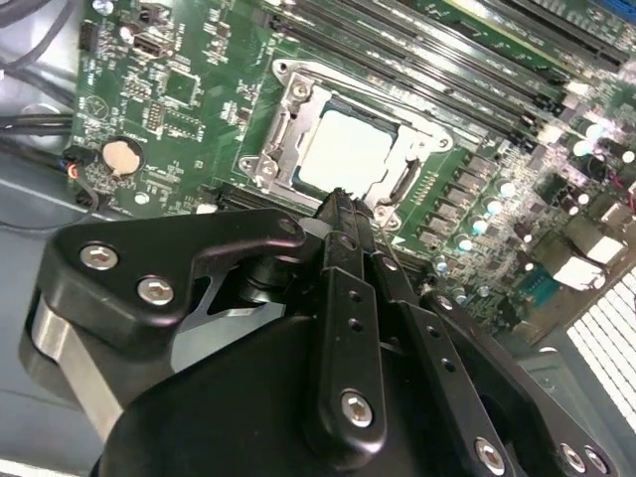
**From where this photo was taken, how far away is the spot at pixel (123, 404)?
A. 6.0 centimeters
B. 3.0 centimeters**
A.

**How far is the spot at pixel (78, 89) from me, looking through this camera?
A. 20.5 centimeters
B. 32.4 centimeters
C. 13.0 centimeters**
A.

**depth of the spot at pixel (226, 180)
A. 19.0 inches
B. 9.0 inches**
B.

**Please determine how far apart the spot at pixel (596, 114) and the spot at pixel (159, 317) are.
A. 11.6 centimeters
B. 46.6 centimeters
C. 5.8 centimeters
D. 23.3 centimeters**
D.

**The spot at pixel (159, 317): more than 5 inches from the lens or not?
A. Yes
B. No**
B.

